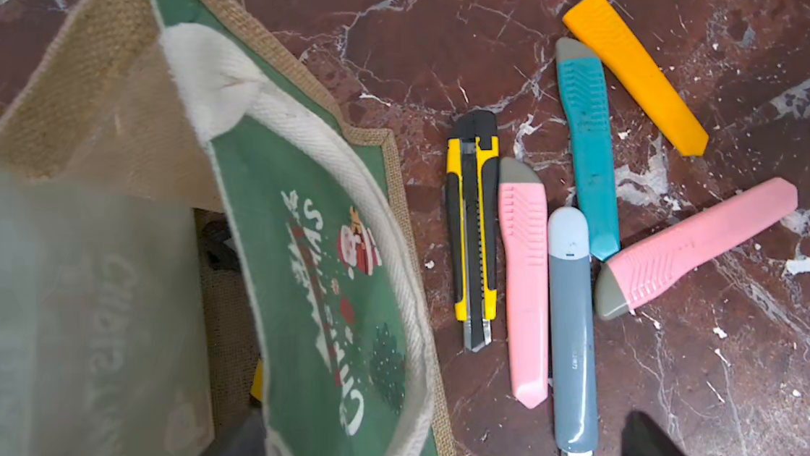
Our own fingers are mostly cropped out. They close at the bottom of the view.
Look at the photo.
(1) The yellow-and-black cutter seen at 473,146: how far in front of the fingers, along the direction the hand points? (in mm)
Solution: 266 mm
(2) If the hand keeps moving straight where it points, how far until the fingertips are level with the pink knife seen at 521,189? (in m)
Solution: 0.244 m
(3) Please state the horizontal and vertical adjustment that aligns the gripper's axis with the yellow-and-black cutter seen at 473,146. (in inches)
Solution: 0.7 in to the right / 2.6 in down
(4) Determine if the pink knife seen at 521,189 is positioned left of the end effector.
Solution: no
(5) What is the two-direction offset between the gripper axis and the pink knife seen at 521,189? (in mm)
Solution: 53 mm to the right / 87 mm down
